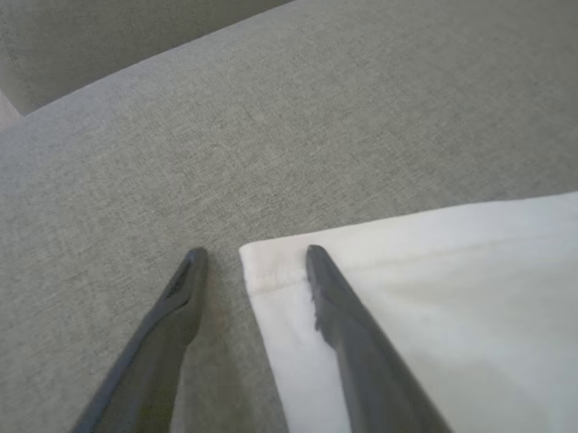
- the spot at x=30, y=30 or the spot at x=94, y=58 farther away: The spot at x=94, y=58
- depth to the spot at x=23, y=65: 8.2 inches
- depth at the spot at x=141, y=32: 9.0 inches
